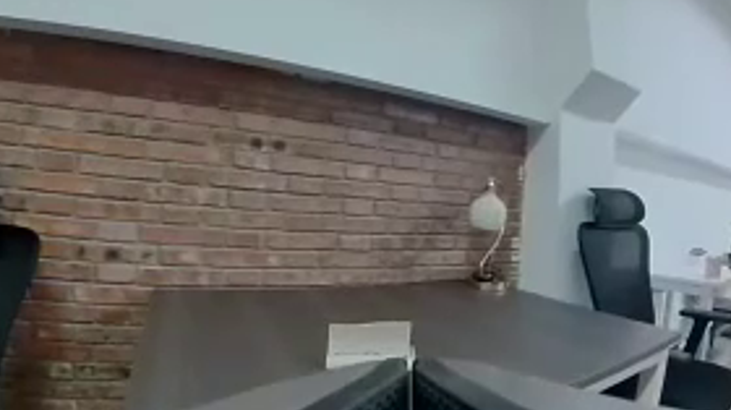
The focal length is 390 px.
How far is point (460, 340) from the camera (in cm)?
84.2
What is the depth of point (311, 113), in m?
1.233
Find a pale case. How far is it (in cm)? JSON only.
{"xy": [364, 348], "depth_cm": 72.2}
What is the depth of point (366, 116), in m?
1.330
